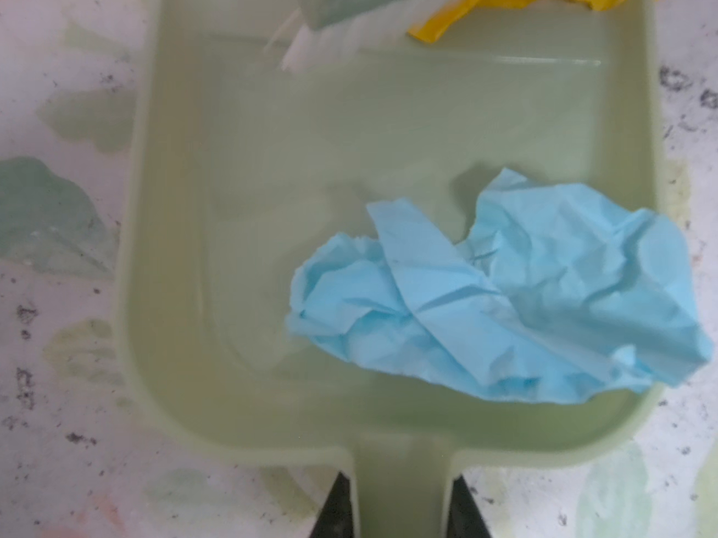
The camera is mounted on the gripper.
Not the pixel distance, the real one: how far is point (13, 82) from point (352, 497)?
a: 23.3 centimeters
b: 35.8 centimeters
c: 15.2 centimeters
c
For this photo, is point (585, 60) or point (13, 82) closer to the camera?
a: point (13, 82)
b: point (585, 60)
b
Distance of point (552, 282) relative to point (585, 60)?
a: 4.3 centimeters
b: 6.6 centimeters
b
